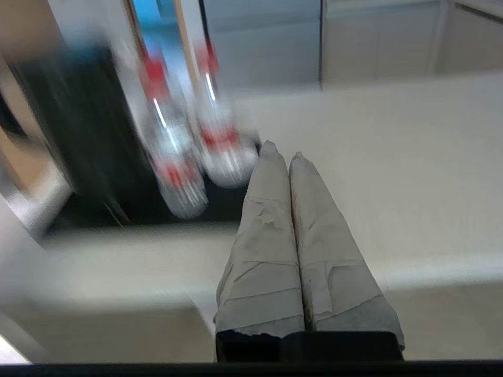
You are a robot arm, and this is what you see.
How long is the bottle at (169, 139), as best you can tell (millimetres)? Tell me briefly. From one end to the other, the bottle at (169, 139) is roughly 221 millimetres.
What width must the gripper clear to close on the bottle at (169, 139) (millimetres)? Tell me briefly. The width of the bottle at (169, 139) is 71 millimetres.
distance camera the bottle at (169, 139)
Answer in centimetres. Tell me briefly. The bottle at (169, 139) is at a depth of 49.1 centimetres.
